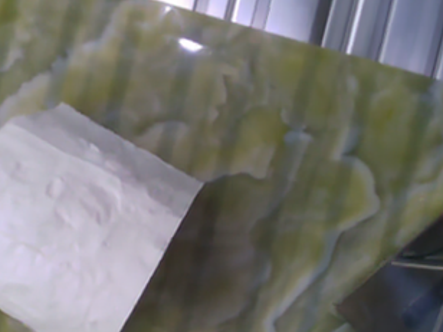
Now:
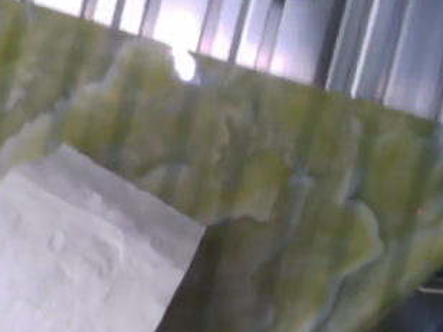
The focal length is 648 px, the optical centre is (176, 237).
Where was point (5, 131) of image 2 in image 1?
[3, 91]
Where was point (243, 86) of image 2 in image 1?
[240, 45]
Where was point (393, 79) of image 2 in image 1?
[388, 38]
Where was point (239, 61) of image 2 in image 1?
[235, 19]
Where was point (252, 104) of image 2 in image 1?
[249, 62]
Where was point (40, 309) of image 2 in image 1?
[40, 254]
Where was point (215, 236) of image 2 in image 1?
[212, 193]
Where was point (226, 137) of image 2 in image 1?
[223, 95]
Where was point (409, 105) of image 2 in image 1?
[404, 62]
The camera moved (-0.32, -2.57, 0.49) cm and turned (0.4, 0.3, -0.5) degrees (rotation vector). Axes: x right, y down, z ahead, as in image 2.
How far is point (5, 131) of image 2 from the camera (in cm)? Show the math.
In image 1: (3, 91)
Lens distortion: small
Corrected for the turn = (3, 91) rotated by (-0.4, -0.3, 0.5) degrees = (1, 94)
Disparity in y = 94 - 131 = -37 px
Pixels from centre = 94 - 237 = -143 px
Depth = (focal length * move down - pixels from centre * move ahead) / disparity = (648 * (-2.57) - (-143) * 0.49) / (-37) = (-1665.36 - (-70.07)) / (-37) = -1595.29 / (-37) = 43.1 cm
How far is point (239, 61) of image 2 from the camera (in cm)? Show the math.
In image 1: (235, 19)
Lens distortion: small
Corrected for the turn = (235, 19) rotated by (-0.4, -0.3, 0.5) degrees = (233, 25)
Disparity in y = 25 - 61 = -36 px
Pixels from centre = 25 - 237 = -212 px
Depth = (focal length * move down - pixels from centre * move ahead) / disparity = (648 * (-2.57) - (-212) * 0.49) / (-36) = (-1665.36 - (-103.88)) / (-36) = -1561.48 / (-36) = 43.4 cm
